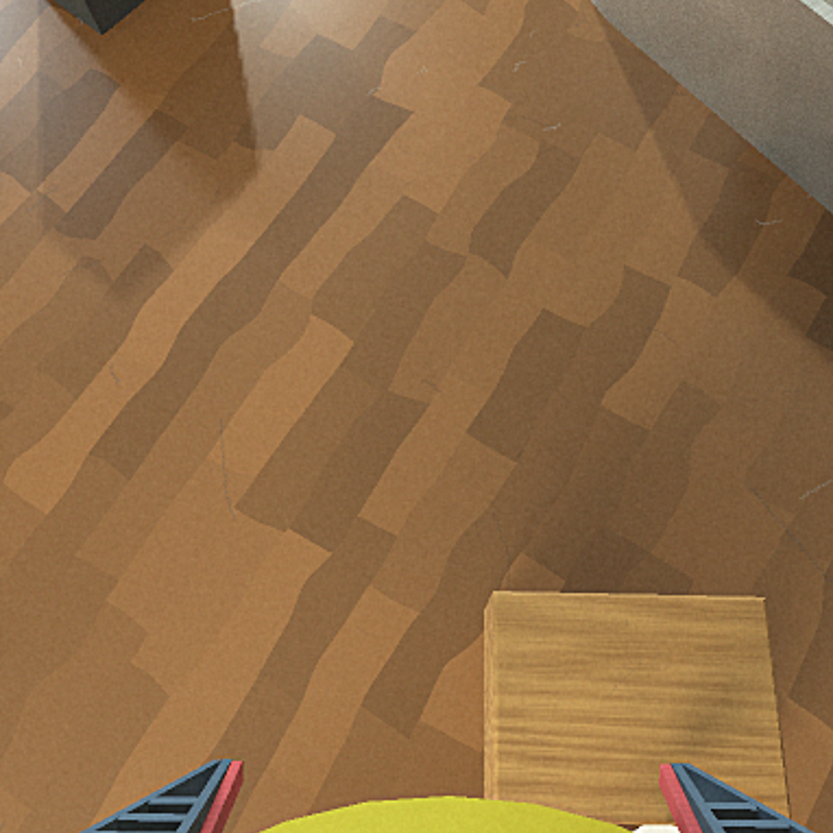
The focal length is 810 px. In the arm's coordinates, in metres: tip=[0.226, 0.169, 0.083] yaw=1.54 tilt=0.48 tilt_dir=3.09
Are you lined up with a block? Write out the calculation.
Block: pixel (629, 701)
Going straight down, the gripper lands at: (448, 756)
Offset right in the image ≈ 0.033 m
Offset up in the image ≈ 0.011 m
Image right, in the arm's axes = (cos(yaw), sin(yaw)) = (cos(1.54), sin(1.54)) = (0.031, 1.000)
Image up, in the arm's axes = (-sin(yaw), cos(yaw)) = (-1.000, 0.031)
Move = offset right × image right + offset up × image up = 0.033 × (0.031, 1.000) + 0.011 × (-1.000, 0.031) = (-0.010, 0.033) m
Target = tip + move = (0.226, 0.169) + (-0.010, 0.033) = (0.216, 0.202) m
Length of the move = √((-0.010)² + 0.033²) = 0.034 m
Lined up (within 0.02 m)? 0.034 ≥ 0.02, so no
